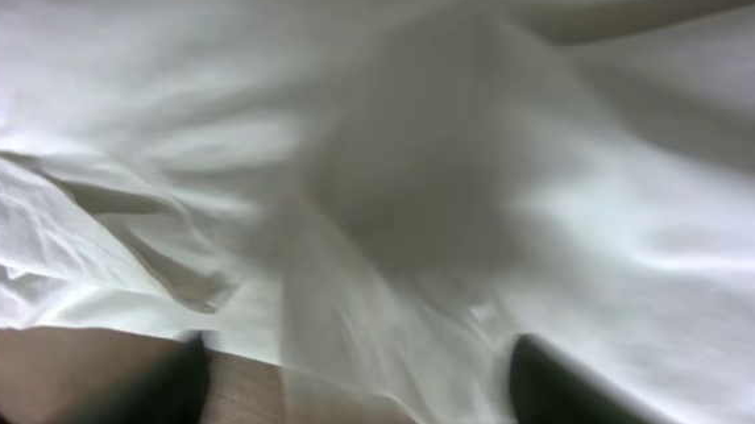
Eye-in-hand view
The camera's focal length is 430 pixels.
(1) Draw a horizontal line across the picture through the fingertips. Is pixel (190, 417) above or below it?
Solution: Below.
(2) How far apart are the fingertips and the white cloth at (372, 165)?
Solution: 9.5 centimetres.
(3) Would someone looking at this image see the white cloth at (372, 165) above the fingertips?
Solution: Yes.
